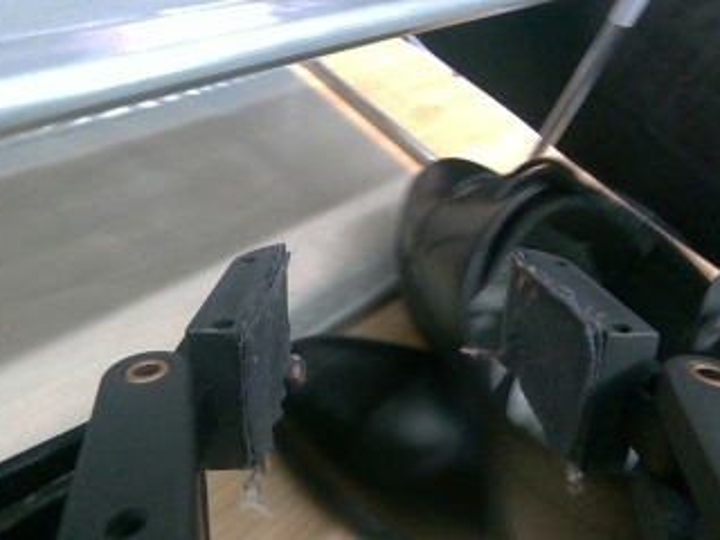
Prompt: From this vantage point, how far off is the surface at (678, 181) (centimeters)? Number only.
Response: 113.1

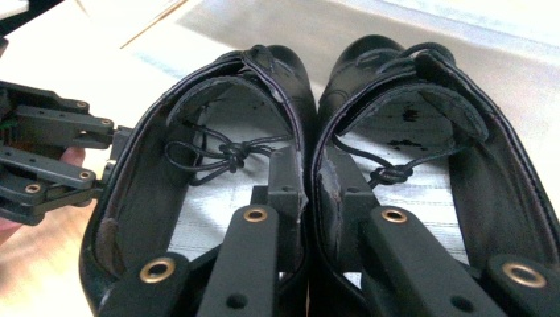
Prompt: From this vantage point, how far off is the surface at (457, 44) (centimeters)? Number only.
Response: 30.4

